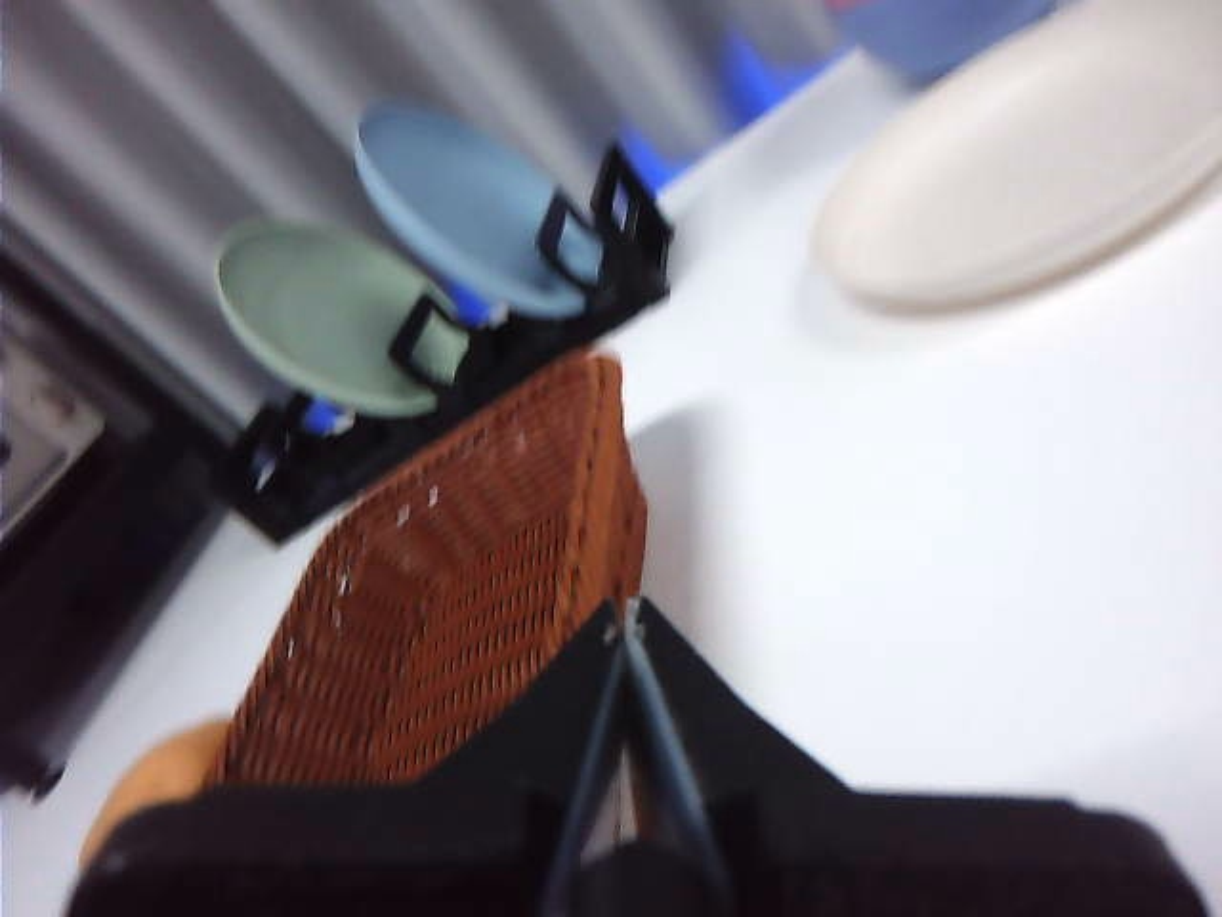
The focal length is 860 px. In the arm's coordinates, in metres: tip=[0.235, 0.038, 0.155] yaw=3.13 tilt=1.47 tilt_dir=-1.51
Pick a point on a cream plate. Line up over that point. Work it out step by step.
Cream plate: pixel (1032, 155)
Going straight down, the gripper lands: below the image
Gap right in the image ≈ 0.167 m
Gap up in the image ≈ 0.335 m
Image right, in the arm's axes = (cos(yaw), sin(yaw)) = (cos(3.13), sin(3.13)) = (-1.000, 0.012)
Image up, in the arm's axes = (-sin(yaw), cos(yaw)) = (-0.012, -1.000)
Move = gap right × image right + gap up × image up = 0.167 × (-1.000, 0.012) + 0.335 × (-0.012, -1.000) = (-0.171, -0.333) m
Goal = tip + move = (0.235, 0.038) + (-0.171, -0.333) = (0.064, -0.295) m
Length of the move = √((-0.171)² + (-0.333)²) = 0.374 m
Lined up before moving (within 0.02 m)? 0.374 ≥ 0.02, so no
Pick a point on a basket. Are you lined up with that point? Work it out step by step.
Basket: pixel (449, 595)
Going straight down, the gripper lands: below the image
Gap right in the image ≈ -0.185 m
Gap up in the image ≈ 0.266 m
Image right, in the arm's axes = (cos(yaw), sin(yaw)) = (cos(3.13), sin(3.13)) = (-1.000, 0.012)
Image up, in the arm's axes = (-sin(yaw), cos(yaw)) = (-0.012, -1.000)
Move = gap right × image right + gap up × image up = -0.185 × (-1.000, 0.012) + 0.266 × (-0.012, -1.000) = (0.182, -0.268) m
Goal = tip + move = (0.235, 0.038) + (0.182, -0.268) = (0.417, -0.230) m
Length of the move = √(0.182² + (-0.268)²) = 0.324 m
Lined up (within 0.02 m)? 0.324 ≥ 0.02, so no
